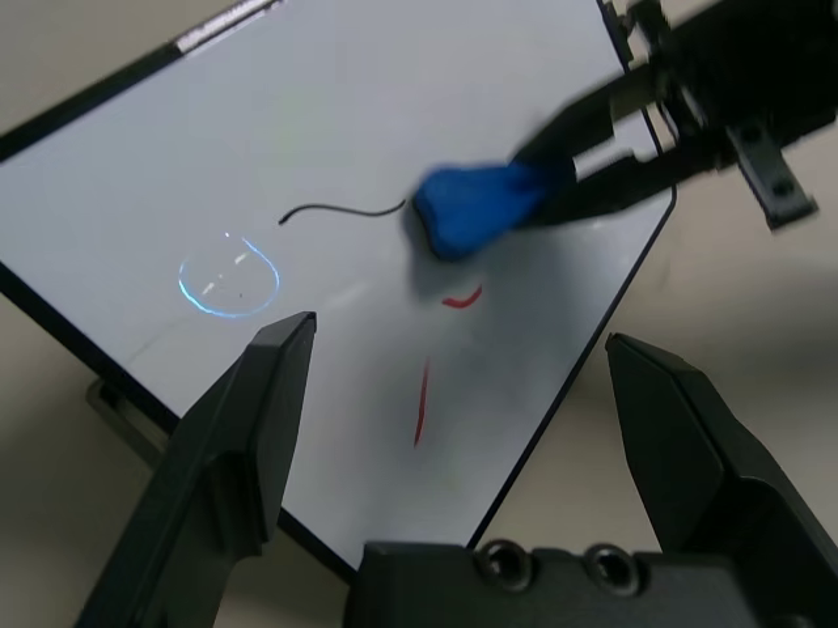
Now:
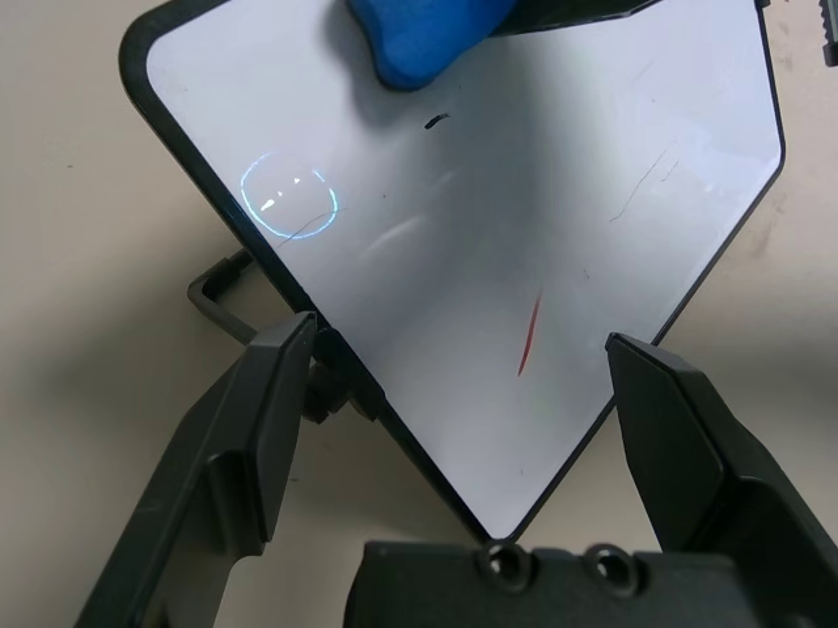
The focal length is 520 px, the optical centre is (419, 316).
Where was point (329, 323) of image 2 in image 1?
hidden
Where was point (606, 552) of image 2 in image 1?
on the gripper
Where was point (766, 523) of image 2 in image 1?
on the gripper
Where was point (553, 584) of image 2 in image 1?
on the gripper
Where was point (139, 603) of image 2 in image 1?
on the gripper
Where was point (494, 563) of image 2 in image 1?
on the gripper
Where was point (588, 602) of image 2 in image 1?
on the gripper
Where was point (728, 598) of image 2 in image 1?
on the gripper
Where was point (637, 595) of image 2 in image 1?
on the gripper
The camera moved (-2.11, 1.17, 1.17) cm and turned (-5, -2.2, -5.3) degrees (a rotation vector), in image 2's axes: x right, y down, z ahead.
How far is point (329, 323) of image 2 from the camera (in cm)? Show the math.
Match in image 1: hidden, so can't triangulate
Depth ≈ 13.9 cm
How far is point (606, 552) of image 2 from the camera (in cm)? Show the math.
Match in image 1: it moves with the camera, so can't triangulate
Depth ≈ 6.1 cm
